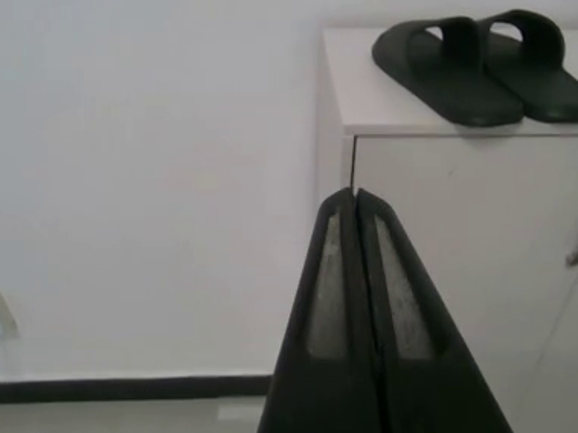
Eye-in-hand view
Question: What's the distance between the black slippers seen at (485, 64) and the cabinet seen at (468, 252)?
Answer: It comes to 5.8 in.

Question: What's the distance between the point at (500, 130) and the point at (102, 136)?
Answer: It comes to 17.0 in.

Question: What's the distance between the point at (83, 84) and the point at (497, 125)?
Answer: It comes to 16.8 in.

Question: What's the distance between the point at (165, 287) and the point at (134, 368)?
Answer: It comes to 7.4 in.

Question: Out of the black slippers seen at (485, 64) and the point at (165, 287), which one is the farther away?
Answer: The point at (165, 287) is further.

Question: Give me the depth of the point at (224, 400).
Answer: It's about 33.2 in away.

